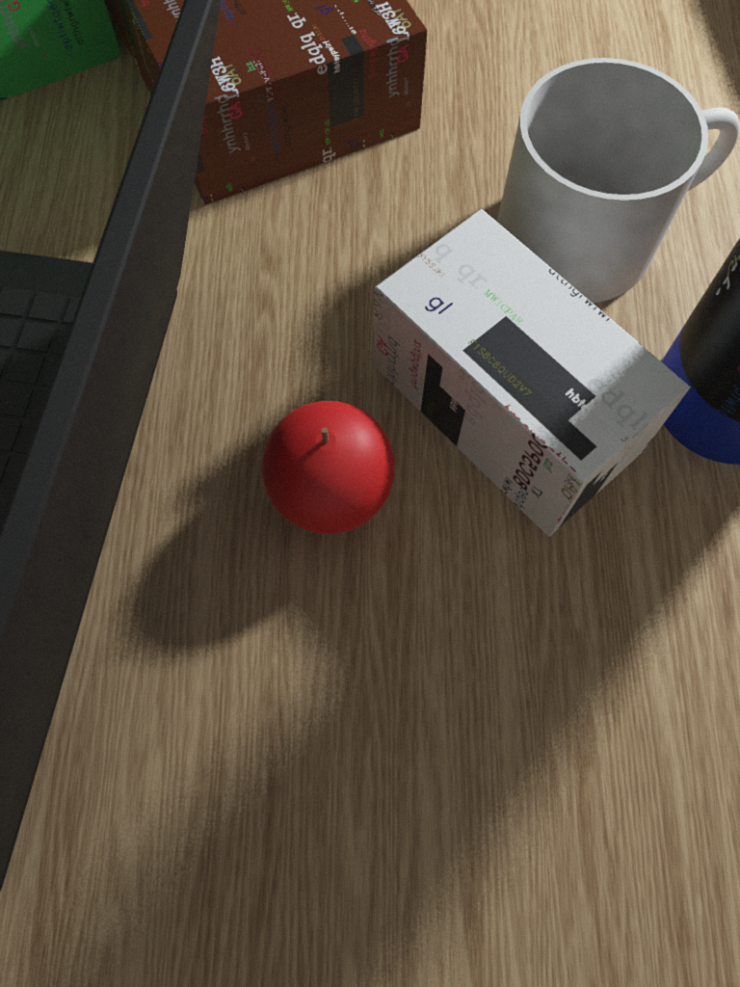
Between the box at (519, 369) and the mug at (607, 151), the greater distance from the camera belongs to the mug.
In terms of distance to the camera, between the spot at pixel (440, 344) and the spot at pixel (54, 444) the larger belongs to the spot at pixel (440, 344).
The distance between the lens and the spot at pixel (358, 275) is 45.3 centimeters.
